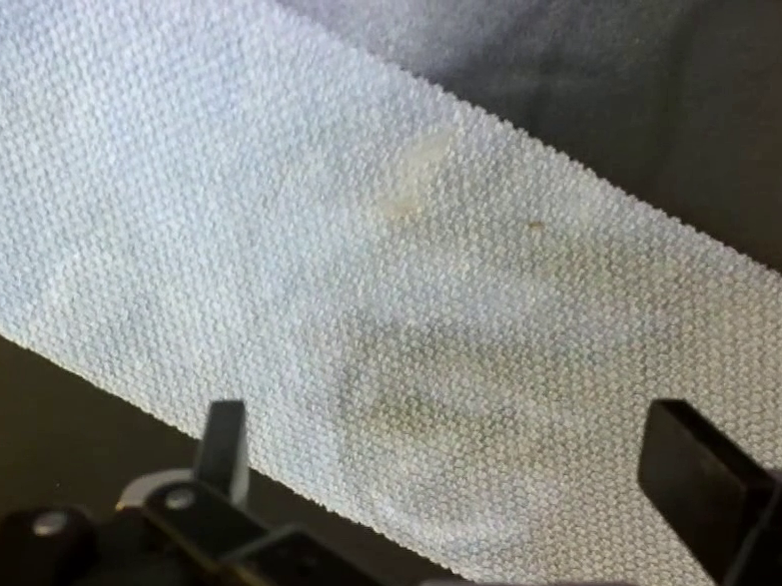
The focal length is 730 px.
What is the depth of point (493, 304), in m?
0.29
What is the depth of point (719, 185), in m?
0.27
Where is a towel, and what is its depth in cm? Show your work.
Position in the image: (209, 206)
Edges: (315, 500), (510, 127)
Span in the image = √((510 − 315)² + (500 − 127)²) = 421 px
Actual span ≈ 17.5 cm
Distance = focal length × actual span ÷ span in the image = 730 × 17.5 ÷ 421 = 30.3 cm
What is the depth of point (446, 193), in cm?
28.2
